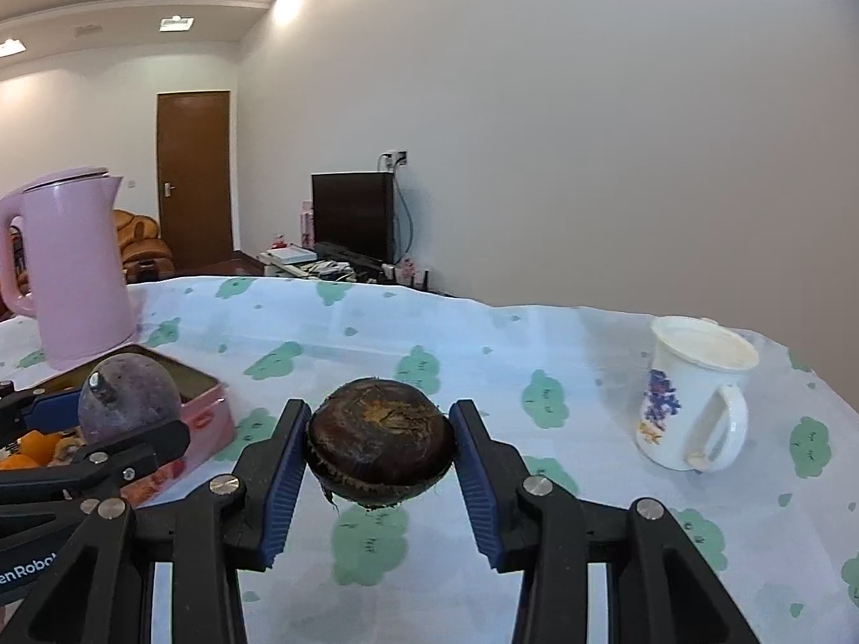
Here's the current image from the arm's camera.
Which way would you flick the dark brown fruit at (378, 441), left or right from the camera's view, to widen its gap to the white mug at (692, 406)?

left

Which way, rightward or leftward in the camera's view, must the white mug at (692, 406) be slid to knock into the pink jug at (77, 299)?

leftward

To retreat from the pink jug at (77, 299), should a gripper at the image's centre head left or right in the picture?

right

In a Cartesian frame with y pointing up over the image, would subtracting the y of the pink jug at (77, 299) from the y of the white mug at (692, 406) give a negative or positive number?

negative

Dragging both straight at the camera, does the white mug at (692, 406) reach it before the pink jug at (77, 299)?

yes

